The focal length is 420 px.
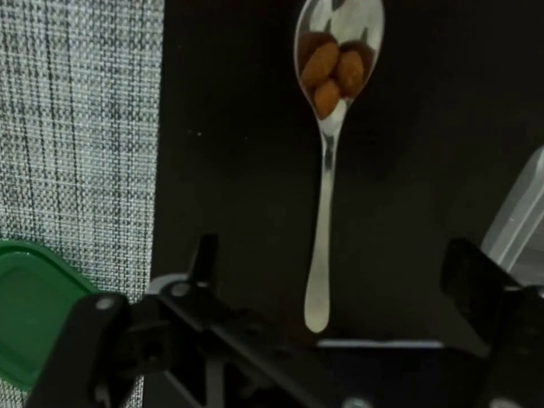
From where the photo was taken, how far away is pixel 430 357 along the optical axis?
95mm

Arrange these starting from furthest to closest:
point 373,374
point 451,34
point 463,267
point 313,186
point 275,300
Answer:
point 275,300, point 313,186, point 451,34, point 463,267, point 373,374

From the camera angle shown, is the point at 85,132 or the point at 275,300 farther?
the point at 275,300

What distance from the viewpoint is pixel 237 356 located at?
86 mm

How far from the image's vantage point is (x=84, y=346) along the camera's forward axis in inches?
3.52

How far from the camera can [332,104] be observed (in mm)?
176

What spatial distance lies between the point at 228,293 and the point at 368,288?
0.246 ft

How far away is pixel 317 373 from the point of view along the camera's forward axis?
0.252 ft

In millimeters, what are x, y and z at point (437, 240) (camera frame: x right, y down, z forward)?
(82, 18, 212)

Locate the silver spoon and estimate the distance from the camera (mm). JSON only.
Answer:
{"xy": [321, 226], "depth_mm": 205}

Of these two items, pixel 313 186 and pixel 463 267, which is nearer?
pixel 463 267

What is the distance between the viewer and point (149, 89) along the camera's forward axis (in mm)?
174

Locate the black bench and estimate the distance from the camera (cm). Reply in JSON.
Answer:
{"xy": [237, 187], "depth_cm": 19.5}

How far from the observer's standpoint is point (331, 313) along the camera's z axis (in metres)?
0.231

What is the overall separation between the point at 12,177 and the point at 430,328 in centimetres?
23.0

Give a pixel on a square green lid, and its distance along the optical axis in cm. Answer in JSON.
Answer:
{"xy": [7, 312], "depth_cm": 21.7}

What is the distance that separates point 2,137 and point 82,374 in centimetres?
14.3

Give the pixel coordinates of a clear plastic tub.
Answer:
[529, 209]

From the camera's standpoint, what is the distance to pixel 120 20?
16.1cm

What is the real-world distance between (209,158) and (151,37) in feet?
0.182

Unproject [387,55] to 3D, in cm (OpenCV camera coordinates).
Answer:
(4.7, -6.1, 17.2)
